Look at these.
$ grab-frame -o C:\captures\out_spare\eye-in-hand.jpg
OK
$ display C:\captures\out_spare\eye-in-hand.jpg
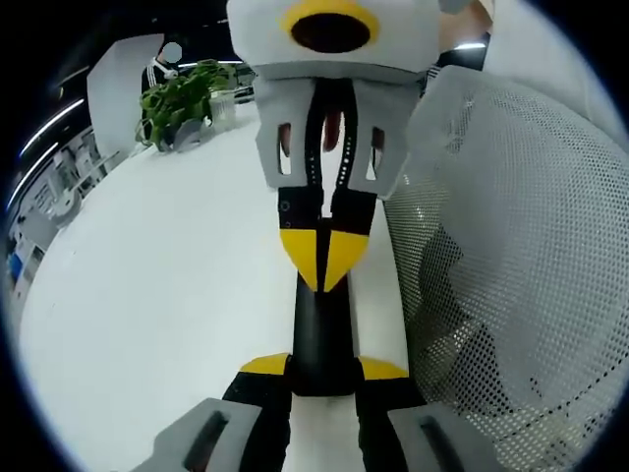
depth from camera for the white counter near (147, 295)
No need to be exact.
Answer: 150 mm.
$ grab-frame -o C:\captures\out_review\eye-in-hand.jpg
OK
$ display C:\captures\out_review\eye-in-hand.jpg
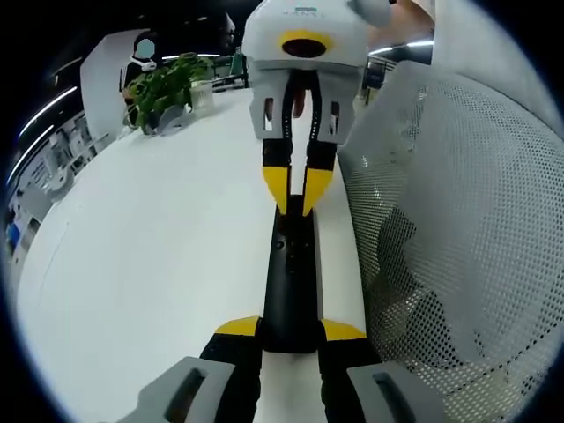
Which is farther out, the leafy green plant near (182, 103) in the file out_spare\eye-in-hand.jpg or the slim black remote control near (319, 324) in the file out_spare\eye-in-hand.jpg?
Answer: The leafy green plant.
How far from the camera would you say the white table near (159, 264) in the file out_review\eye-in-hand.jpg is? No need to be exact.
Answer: 152 mm.
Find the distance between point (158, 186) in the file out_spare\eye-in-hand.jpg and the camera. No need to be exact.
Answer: 302 mm.
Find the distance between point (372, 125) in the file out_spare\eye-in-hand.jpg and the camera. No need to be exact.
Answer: 85 mm.
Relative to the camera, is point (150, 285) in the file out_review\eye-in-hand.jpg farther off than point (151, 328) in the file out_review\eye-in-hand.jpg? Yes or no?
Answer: Yes.
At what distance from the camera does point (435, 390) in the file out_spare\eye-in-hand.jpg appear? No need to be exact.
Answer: 115 mm.
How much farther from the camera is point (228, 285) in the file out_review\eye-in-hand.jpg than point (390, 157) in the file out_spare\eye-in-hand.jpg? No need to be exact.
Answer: 52 mm.
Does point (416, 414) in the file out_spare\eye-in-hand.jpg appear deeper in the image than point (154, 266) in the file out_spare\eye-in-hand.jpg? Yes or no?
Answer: No.
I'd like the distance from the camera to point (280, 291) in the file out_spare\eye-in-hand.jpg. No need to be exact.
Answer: 161 mm.
